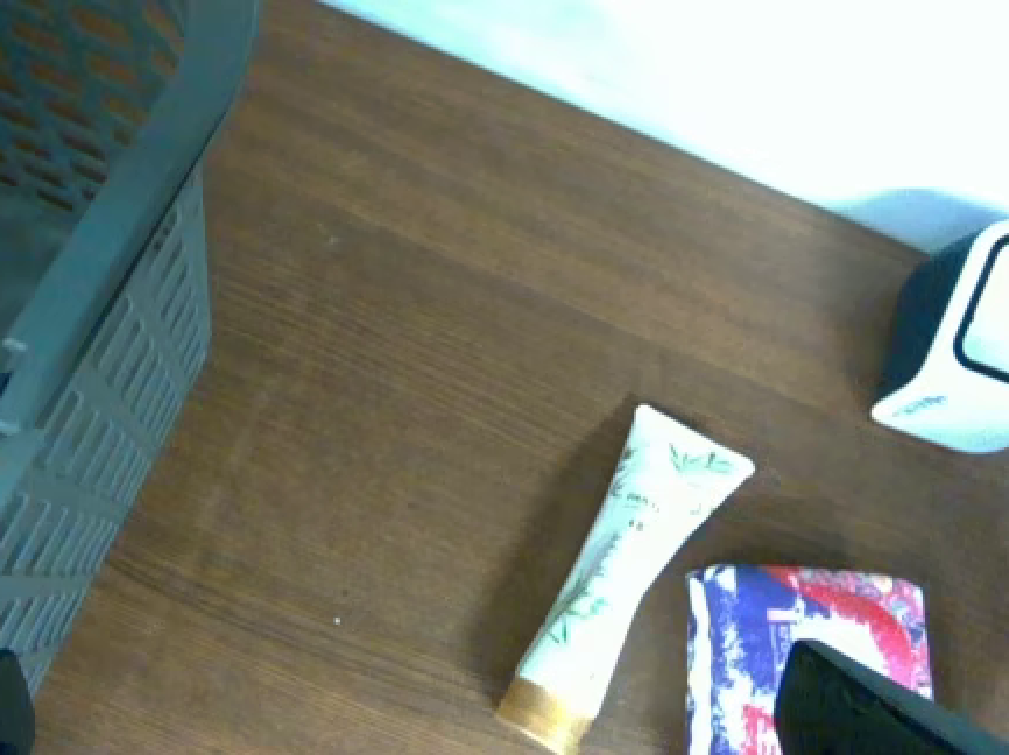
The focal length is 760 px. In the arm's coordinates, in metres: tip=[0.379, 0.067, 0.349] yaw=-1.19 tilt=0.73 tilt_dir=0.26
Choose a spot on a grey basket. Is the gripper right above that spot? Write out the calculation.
Grey basket: at (43, 96)
Where the gripper would land: (340, 639)
Offset right in the image ~ -0.152 m
Offset up in the image ~ 0.248 m
Image right, in the arm's axes = (cos(yaw), sin(yaw)) = (cos(-1.19), sin(-1.19)) = (0.372, -0.928)
Image up, in the arm's axes = (-sin(yaw), cos(yaw)) = (0.928, 0.372)
Move = offset right * image right + offset up * image up = -0.152 * (0.372, -0.928) + 0.248 * (0.928, 0.372) = (0.174, 0.233) m
Target = tip + move = (0.379, 0.067) + (0.174, 0.233) = (0.553, 0.300) m
Length of the move = sqrt(0.174**2 + 0.233**2) = 0.291 m
Lined up (within 0.02 m)? 0.291 >= 0.02, so no
